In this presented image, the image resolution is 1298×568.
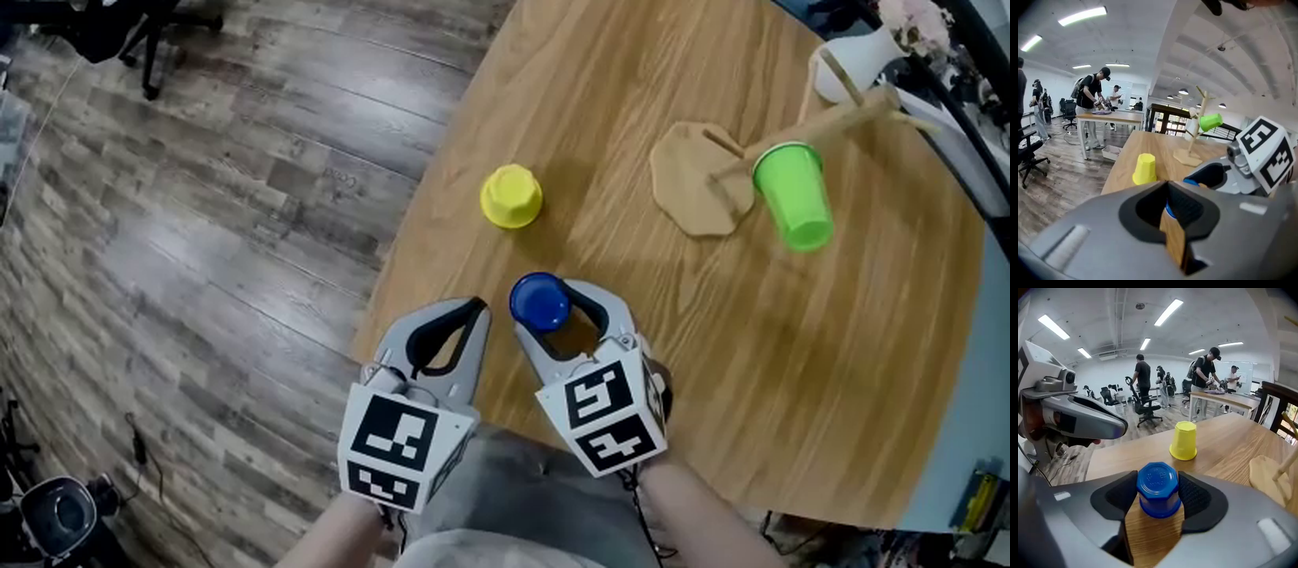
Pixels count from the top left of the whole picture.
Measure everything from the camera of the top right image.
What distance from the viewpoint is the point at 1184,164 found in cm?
35.3

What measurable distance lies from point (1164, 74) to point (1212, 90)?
3591mm

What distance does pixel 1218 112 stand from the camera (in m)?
5.299

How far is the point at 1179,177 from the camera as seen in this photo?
0.272 m

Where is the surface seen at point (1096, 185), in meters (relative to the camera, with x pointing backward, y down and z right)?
(-0.881, 0.585, -0.825)

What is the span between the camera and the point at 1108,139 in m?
2.173

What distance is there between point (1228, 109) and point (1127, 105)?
7.101 m

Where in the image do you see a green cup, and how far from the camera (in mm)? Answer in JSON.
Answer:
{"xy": [1210, 122], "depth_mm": 280}

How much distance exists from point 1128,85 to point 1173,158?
5.480 meters

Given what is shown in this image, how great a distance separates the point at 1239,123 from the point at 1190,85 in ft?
15.097

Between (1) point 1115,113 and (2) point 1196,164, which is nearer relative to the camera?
(2) point 1196,164

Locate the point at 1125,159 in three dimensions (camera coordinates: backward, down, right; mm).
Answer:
(-325, 79, -131)

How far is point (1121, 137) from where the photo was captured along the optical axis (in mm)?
2521

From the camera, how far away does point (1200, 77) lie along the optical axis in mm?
3841

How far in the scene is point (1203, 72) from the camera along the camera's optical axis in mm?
3372

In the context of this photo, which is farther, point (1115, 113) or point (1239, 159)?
point (1115, 113)

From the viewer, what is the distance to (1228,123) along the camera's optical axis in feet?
15.910

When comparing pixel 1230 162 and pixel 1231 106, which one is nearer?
pixel 1230 162
